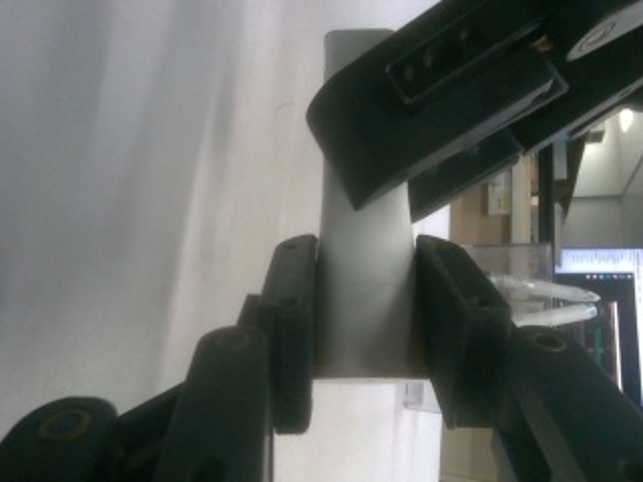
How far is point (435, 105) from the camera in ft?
0.222

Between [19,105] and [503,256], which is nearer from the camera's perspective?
[19,105]

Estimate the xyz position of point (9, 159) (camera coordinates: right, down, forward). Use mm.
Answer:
(-59, -15, 82)

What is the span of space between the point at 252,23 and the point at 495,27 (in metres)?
0.109

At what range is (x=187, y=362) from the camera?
12.4 centimetres

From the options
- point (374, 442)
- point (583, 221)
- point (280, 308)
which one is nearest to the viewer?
point (280, 308)

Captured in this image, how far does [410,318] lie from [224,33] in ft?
0.365

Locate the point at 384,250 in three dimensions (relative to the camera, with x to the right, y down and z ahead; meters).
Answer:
(0.012, 0.002, 0.085)

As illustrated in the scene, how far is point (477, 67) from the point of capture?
7.2cm

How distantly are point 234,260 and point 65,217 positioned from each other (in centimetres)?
5.9

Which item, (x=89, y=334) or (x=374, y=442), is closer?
(x=89, y=334)

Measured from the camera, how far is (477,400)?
0.067 meters

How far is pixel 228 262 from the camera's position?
141 mm

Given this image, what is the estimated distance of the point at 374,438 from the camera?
0.269m

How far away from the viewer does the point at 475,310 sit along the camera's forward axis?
0.063m

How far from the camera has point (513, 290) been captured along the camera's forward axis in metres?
0.311

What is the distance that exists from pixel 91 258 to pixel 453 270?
77 millimetres

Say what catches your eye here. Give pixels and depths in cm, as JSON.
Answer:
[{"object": "glue stick", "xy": [364, 292], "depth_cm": 8.2}]
